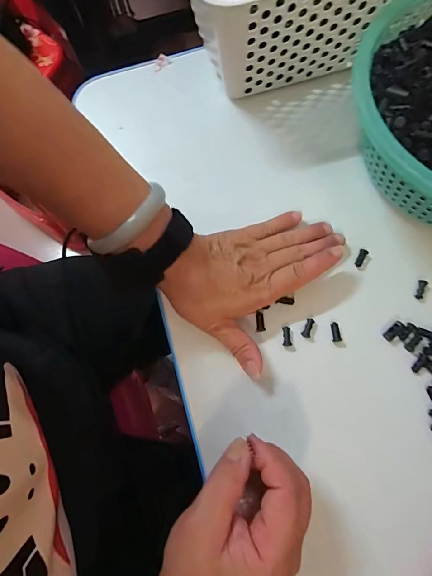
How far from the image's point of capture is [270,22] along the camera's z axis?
0.30 meters

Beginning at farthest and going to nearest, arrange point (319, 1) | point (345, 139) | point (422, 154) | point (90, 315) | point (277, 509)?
point (90, 315)
point (345, 139)
point (319, 1)
point (422, 154)
point (277, 509)

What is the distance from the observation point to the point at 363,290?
0.32 meters

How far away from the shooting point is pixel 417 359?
11.68 inches

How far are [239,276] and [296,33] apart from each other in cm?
23.0

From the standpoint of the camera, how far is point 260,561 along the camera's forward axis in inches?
7.98

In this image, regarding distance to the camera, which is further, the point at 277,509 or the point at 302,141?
the point at 302,141

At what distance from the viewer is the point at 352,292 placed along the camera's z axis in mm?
319

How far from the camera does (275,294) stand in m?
0.30

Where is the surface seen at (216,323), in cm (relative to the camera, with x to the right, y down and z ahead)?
(0.0, 2.8, 28.9)

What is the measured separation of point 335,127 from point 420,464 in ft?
1.05

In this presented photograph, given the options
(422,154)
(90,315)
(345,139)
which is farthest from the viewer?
(90,315)

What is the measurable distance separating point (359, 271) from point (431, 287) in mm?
61

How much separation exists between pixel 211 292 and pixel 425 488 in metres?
0.21

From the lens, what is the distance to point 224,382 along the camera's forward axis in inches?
12.17

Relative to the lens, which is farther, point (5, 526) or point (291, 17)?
point (291, 17)

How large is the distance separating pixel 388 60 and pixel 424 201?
123 mm

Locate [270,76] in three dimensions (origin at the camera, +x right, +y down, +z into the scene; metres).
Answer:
(0.056, -0.218, 0.357)

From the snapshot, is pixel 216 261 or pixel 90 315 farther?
pixel 90 315

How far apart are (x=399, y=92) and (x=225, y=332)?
0.23 metres

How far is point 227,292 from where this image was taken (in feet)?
0.92

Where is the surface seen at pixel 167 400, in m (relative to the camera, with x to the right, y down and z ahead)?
(-0.112, 0.259, 0.840)

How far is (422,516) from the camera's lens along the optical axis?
0.26 meters
